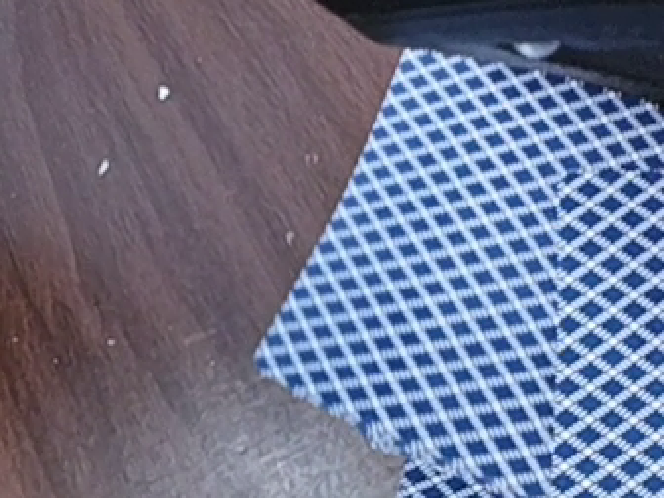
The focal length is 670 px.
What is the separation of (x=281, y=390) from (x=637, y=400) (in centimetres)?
6.3

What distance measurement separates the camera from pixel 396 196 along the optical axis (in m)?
0.12

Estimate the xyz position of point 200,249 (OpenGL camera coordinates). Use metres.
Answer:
(-0.027, 0.000, -0.135)

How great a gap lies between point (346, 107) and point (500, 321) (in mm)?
55

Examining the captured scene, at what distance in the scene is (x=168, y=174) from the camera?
0.468ft

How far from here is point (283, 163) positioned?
0.439ft

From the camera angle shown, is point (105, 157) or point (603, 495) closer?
point (603, 495)

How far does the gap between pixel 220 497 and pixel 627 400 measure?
0.245 feet

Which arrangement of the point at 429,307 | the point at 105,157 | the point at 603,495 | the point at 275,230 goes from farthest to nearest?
the point at 105,157
the point at 275,230
the point at 429,307
the point at 603,495

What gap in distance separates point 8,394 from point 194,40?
0.09 m

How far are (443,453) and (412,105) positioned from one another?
2.44 inches

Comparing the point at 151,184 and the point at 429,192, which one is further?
the point at 151,184

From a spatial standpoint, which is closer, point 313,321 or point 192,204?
point 313,321

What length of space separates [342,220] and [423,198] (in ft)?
0.05

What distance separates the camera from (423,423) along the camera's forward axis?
0.330ft

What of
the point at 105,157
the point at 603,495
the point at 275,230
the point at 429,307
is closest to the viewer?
the point at 603,495

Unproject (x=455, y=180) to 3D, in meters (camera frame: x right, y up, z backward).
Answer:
(0.021, 0.012, -0.112)

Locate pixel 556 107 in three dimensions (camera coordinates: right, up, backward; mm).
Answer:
(38, 24, -109)

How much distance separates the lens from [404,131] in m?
0.12

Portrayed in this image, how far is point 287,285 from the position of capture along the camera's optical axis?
0.13 meters

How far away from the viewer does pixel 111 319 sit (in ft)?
0.45

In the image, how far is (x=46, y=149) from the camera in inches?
6.23

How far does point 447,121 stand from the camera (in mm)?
117
